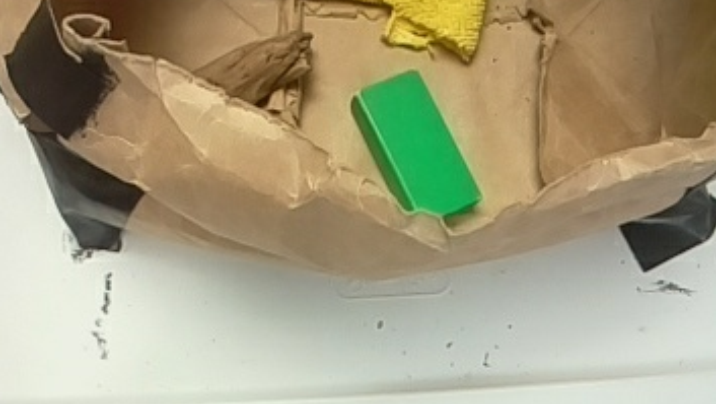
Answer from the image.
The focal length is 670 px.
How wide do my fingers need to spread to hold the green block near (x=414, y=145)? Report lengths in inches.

Looks like 1.3 in.

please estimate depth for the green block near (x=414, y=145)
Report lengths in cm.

That's 26.9 cm.

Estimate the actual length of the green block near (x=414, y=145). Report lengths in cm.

Somewhere around 6.2 cm.

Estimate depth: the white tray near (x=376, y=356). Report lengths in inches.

Its depth is about 10.9 in.

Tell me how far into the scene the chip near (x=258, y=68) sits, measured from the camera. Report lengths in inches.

It's 10.3 in away.

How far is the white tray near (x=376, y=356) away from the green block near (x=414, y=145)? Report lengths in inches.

approx 3.4 in

